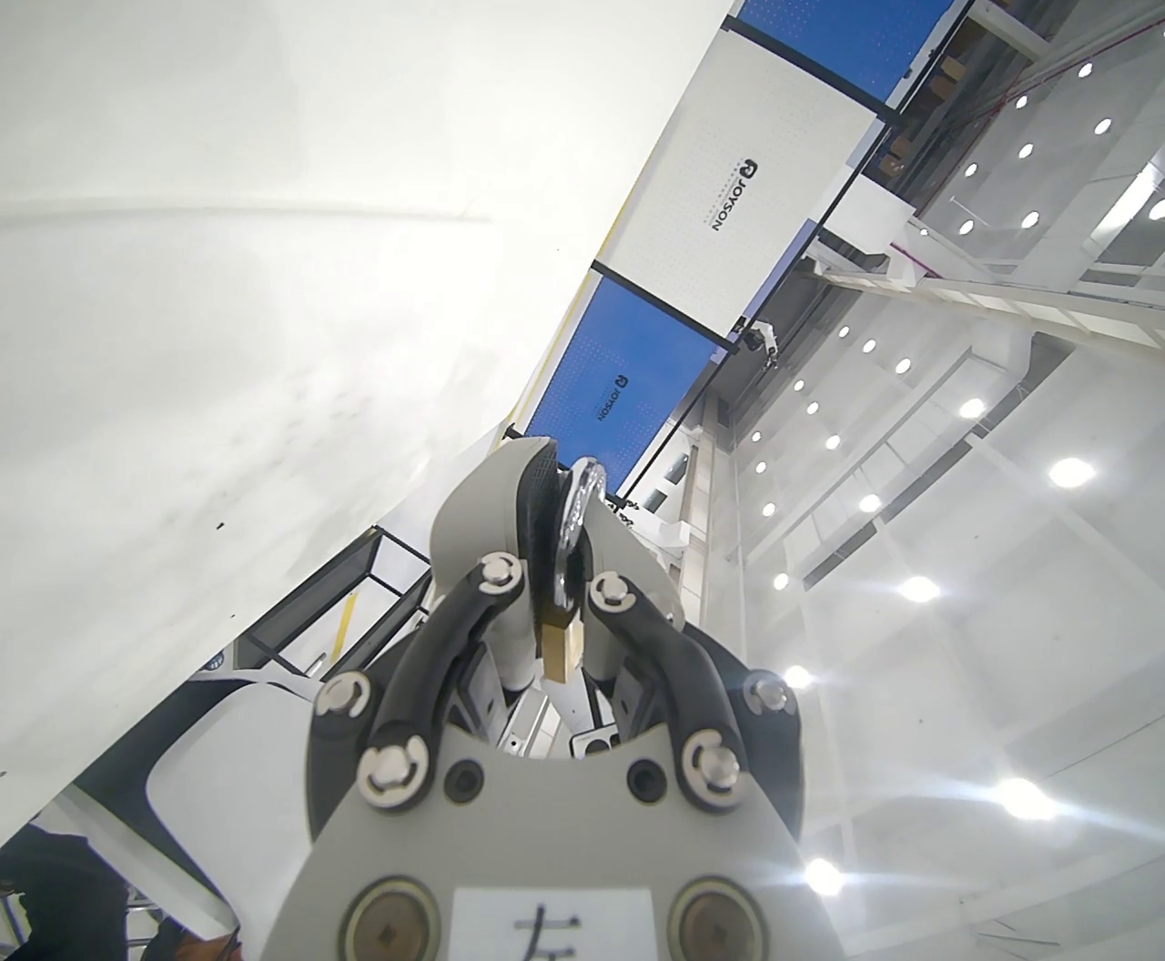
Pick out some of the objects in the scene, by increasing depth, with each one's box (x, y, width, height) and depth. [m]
white partition panel: [0, 0, 730, 842], 0.150 m
white chair: [147, 683, 165, 275], 0.384 m
blue partition panel: [738, 0, 214, 102], 1.875 m
black metal frame: [722, 15, 181, 111], 1.987 m
black metal frame: [235, 525, 196, 155], 2.144 m
white partition panel: [601, 31, 273, 303], 2.297 m
blue partition panel: [525, 278, 189, 213], 3.118 m
white partition panel: [825, 176, 89, 78], 5.084 m

